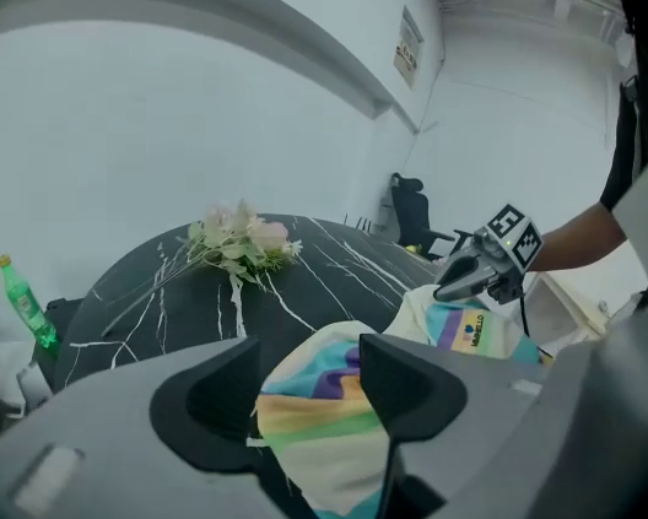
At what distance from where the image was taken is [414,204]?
1.526 meters

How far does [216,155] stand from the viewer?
22.69 inches

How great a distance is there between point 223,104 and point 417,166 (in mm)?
1745

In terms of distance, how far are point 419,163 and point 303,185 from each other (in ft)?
4.323

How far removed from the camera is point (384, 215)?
1.800 meters

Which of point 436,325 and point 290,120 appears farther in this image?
point 290,120

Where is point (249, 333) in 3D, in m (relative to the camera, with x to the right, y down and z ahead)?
(-0.088, 0.090, 0.206)

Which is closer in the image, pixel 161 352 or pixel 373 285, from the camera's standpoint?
pixel 161 352

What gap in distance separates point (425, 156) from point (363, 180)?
81.1 cm

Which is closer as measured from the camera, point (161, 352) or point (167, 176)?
point (161, 352)

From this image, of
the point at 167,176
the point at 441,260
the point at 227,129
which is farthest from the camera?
the point at 441,260

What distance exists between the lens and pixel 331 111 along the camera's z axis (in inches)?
33.84

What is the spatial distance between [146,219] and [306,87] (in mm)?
907

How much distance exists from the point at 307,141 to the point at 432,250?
155.1cm

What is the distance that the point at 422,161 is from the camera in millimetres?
1573

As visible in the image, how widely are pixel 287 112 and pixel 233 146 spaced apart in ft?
1.019

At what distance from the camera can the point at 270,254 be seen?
31.2cm

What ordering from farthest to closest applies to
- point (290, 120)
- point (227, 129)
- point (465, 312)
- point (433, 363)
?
point (290, 120), point (227, 129), point (465, 312), point (433, 363)

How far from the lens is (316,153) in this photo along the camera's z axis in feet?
3.092

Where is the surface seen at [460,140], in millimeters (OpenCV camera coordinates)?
(1292, -1065, 1321)

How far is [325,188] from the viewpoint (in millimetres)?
1151

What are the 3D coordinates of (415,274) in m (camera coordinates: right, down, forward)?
(0.238, 0.040, 0.464)

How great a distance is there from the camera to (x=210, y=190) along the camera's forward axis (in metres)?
0.631
